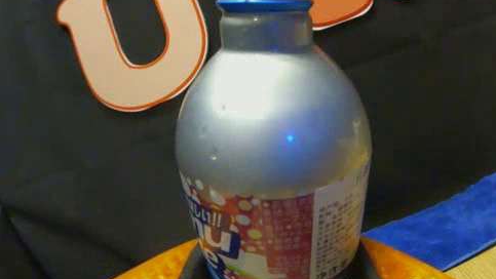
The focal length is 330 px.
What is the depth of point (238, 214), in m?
0.090
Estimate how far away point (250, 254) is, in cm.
9.6
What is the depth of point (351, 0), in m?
0.497
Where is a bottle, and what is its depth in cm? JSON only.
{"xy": [271, 138], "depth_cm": 8.4}
